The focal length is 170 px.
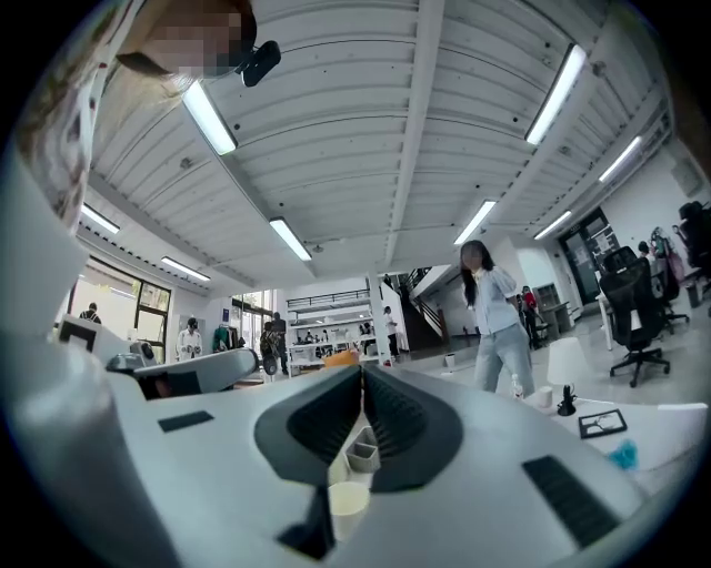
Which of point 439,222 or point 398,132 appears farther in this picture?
point 439,222

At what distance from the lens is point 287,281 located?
14.715ft

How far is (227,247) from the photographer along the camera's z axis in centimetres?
276.4

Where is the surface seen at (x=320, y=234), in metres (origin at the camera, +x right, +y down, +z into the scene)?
(-0.732, -0.876, 2.982)

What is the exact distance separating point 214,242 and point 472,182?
4583mm

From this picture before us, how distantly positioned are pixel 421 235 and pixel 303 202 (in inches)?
98.48

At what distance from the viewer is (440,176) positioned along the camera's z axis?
2017 millimetres

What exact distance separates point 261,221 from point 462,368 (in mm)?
4741

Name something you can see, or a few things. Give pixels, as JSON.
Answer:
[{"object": "cup", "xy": [347, 499]}]

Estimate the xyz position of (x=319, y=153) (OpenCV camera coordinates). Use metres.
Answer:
(-0.454, -1.435, 1.570)

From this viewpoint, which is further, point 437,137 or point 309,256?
point 309,256

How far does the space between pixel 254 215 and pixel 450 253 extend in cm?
473.3

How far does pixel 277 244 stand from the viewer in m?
3.038

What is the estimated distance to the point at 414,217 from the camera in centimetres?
288.1

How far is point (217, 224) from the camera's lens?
85.33 inches

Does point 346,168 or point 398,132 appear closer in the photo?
point 398,132

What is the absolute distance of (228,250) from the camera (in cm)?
283.6

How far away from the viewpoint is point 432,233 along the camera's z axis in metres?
3.432
